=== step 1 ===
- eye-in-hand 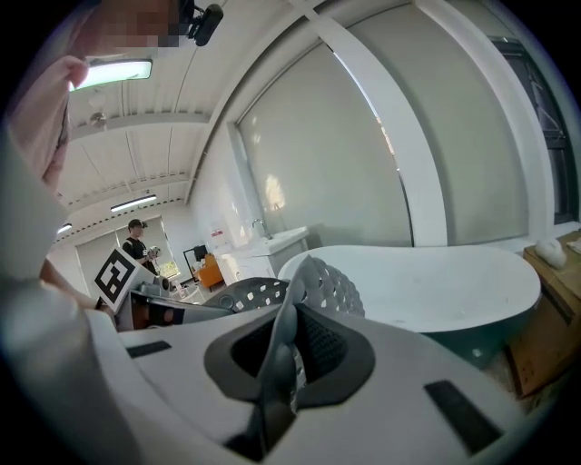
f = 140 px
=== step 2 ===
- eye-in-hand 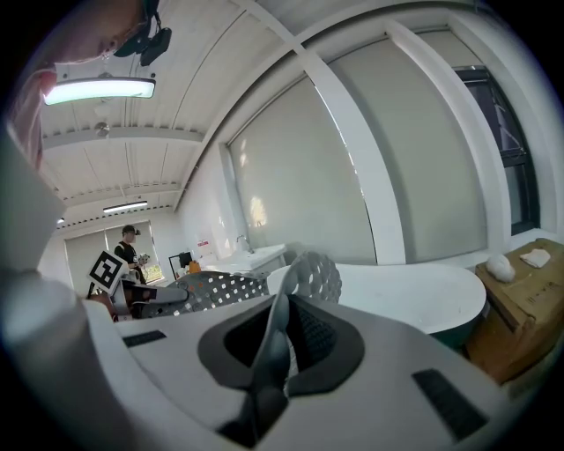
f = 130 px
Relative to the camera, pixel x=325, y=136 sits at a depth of 1.05 m.
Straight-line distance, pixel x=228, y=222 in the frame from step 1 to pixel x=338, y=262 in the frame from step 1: 1.95 m.
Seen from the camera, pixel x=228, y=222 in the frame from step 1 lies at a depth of 2.21 m.
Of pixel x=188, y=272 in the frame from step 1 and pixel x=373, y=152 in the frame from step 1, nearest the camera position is pixel x=373, y=152 in the frame from step 1.
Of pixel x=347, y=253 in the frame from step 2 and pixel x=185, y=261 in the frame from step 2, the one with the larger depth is pixel x=185, y=261 in the frame from step 2.
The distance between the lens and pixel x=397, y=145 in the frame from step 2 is 0.73 m.
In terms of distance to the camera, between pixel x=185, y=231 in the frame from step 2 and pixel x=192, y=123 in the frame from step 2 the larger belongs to pixel x=185, y=231 in the frame from step 2.
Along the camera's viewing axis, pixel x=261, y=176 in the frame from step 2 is 1.58 m out.
